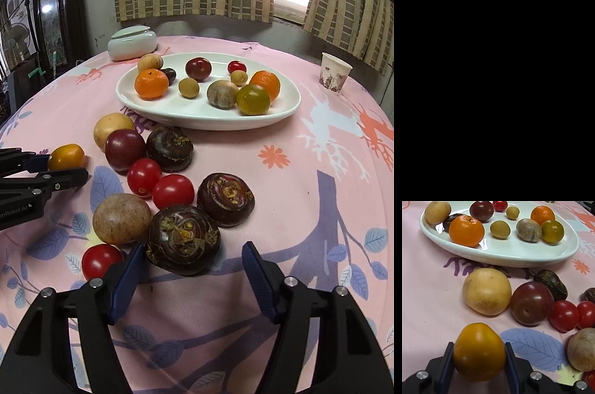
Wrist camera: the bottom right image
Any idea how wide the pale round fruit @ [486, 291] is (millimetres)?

44

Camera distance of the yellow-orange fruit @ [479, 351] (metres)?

0.094

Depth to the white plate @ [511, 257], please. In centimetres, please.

14.1

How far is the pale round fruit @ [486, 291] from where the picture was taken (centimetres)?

12.9

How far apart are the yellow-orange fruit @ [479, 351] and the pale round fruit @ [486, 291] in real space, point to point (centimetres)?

5.4

